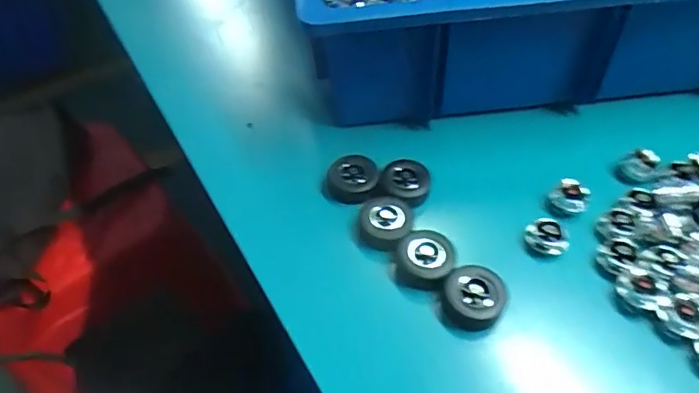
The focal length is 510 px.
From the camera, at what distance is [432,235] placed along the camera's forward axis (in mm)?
340

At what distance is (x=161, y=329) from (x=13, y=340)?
0.190m

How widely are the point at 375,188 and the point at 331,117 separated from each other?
0.478ft

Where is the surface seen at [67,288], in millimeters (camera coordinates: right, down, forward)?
(-371, 120, 683)

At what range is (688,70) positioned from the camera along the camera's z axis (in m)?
0.440

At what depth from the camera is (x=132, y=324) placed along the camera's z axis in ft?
2.333

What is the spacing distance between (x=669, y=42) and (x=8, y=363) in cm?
84.9

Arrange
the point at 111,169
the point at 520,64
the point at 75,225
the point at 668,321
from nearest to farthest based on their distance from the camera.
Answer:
the point at 668,321
the point at 520,64
the point at 75,225
the point at 111,169

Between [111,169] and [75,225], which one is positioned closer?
[75,225]

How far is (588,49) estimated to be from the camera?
0.401 metres

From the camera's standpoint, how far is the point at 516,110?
44.0 cm

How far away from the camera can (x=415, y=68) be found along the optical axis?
0.408m

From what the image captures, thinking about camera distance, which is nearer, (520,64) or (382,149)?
(520,64)

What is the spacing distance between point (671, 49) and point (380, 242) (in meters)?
0.302

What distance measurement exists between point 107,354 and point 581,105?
2.206 ft

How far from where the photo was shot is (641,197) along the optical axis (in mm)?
356

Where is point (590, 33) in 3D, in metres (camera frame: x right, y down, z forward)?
(0.184, -0.124, 0.387)

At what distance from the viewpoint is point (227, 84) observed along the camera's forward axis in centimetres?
149.6

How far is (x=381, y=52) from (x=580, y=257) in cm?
20.2

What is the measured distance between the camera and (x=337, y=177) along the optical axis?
0.387m

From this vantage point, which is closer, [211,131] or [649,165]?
[649,165]

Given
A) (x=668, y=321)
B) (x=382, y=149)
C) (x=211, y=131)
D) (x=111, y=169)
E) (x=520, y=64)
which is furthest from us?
(x=211, y=131)

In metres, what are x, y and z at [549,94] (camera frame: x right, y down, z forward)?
(0.174, -0.089, 0.443)
